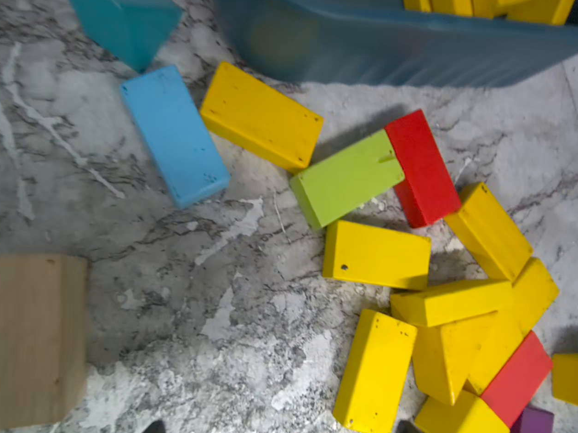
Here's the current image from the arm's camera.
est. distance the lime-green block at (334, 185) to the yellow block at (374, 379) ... 98 millimetres
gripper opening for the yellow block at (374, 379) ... 33 millimetres
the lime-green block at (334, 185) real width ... 28 millimetres
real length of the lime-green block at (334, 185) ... 61 millimetres
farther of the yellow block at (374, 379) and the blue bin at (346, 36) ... the yellow block
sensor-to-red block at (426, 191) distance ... 176 millimetres
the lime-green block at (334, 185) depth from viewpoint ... 161 millimetres
